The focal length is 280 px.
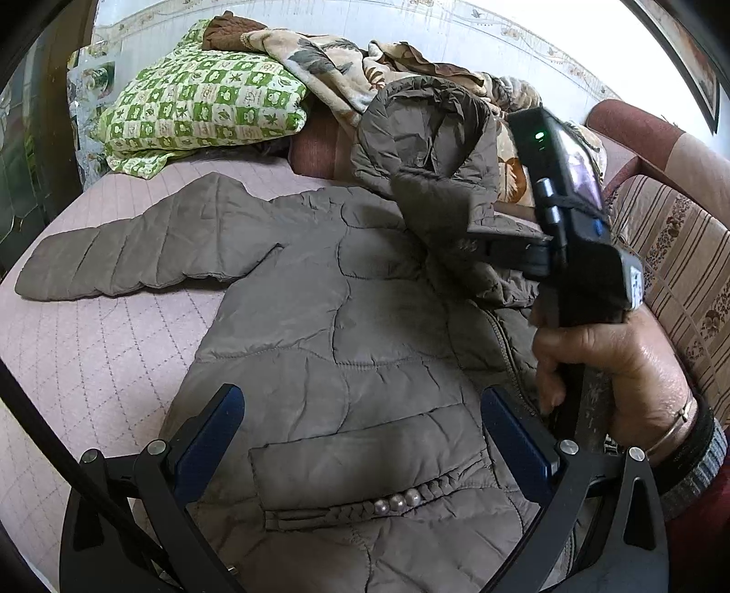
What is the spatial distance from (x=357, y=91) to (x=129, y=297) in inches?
19.84

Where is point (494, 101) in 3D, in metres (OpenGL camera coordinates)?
(0.350, 0.545, -0.546)

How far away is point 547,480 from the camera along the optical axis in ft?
0.18

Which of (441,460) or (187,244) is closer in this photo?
(441,460)

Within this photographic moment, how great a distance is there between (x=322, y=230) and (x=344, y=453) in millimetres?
235

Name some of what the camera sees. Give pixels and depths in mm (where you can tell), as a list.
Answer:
- green checked pillow (201, 110): 358 mm
- grey-brown quilted hooded jacket (347, 329): 209 mm
- striped cushion (675, 265)
- hood (429, 123): 437 mm
- pink bed (91, 365)

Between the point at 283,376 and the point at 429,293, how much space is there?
0.16 metres

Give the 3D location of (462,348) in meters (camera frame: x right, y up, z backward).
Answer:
(0.081, -0.036, -0.220)

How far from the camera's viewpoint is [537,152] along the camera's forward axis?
0.12 metres

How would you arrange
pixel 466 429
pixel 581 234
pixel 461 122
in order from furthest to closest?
pixel 461 122
pixel 466 429
pixel 581 234

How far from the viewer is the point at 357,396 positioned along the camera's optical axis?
0.17 metres

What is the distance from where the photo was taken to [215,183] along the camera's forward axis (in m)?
0.28

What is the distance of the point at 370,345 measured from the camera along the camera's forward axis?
0.20m

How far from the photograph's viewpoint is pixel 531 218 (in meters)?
0.59

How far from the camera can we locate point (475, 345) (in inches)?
8.88

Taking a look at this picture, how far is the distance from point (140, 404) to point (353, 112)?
1.771 ft

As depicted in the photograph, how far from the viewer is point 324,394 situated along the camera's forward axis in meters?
0.17

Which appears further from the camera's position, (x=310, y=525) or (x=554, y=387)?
(x=554, y=387)
